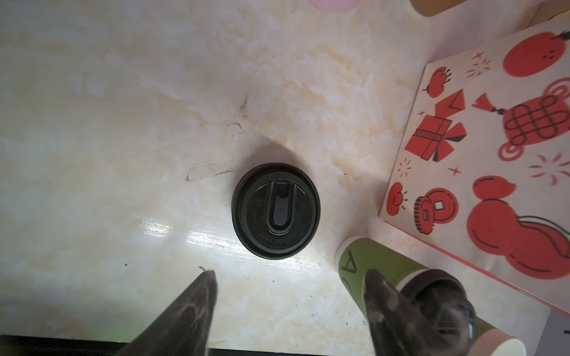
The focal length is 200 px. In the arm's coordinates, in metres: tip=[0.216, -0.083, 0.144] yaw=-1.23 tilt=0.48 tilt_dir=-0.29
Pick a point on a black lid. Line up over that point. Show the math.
Black lid: pixel (276, 203)
Spot straight below the gripper: (256, 220)
Error right in the image ~ 0.018 m
Error up in the image ~ 0.015 m
Image right, in the arm's axes = (cos(yaw), sin(yaw)) = (cos(-1.23), sin(-1.23)) = (0.334, -0.942)
Image up, in the arm's axes = (-sin(yaw), cos(yaw)) = (0.942, 0.334)
Move = error right * image right + error up * image up = 0.018 * (0.334, -0.942) + 0.015 * (0.942, 0.334) = (0.020, -0.012) m
Target = tip + move = (0.216, -0.083) + (0.020, -0.012) = (0.236, -0.095) m
Distance to move = sqrt(0.020**2 + (-0.012)**2) = 0.023 m
Lined up to begin with (within 0.02 m)? 0.023 >= 0.02, so no
